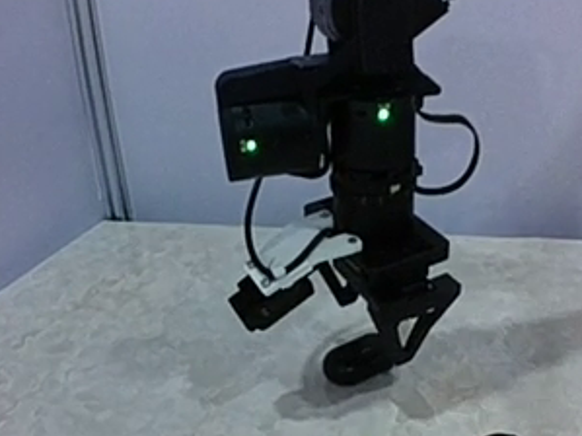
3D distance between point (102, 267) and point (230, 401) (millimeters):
338
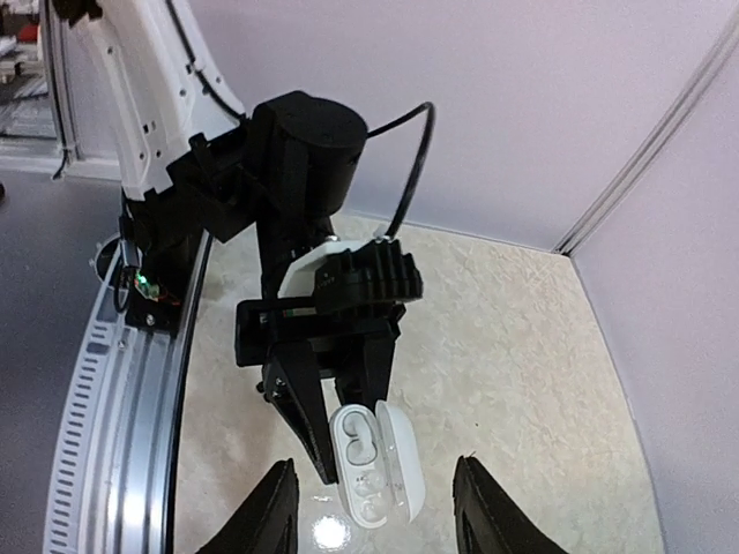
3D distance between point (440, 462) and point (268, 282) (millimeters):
323
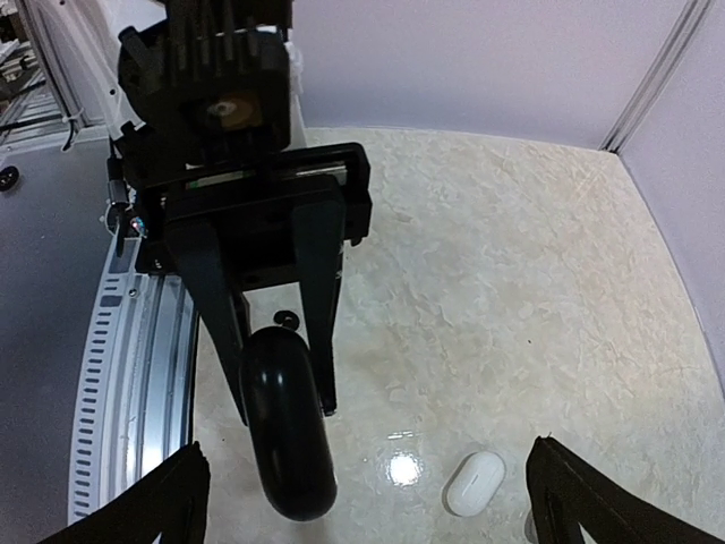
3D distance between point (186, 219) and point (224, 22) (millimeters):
81
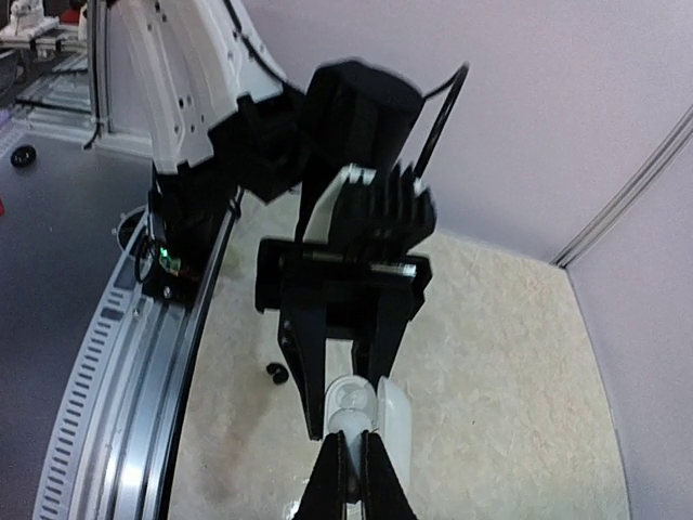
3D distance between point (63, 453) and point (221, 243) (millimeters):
339
